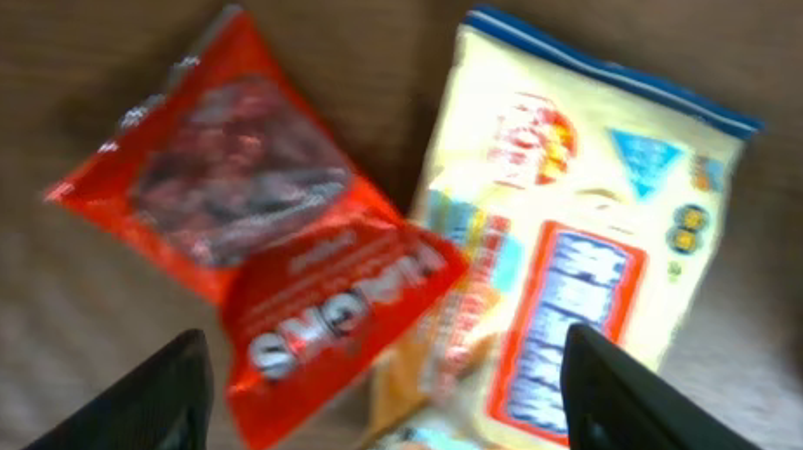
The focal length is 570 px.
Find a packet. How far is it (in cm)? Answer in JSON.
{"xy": [221, 183], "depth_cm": 23.0}
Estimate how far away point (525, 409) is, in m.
0.222
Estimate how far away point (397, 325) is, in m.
0.227
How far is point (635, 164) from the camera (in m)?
0.220
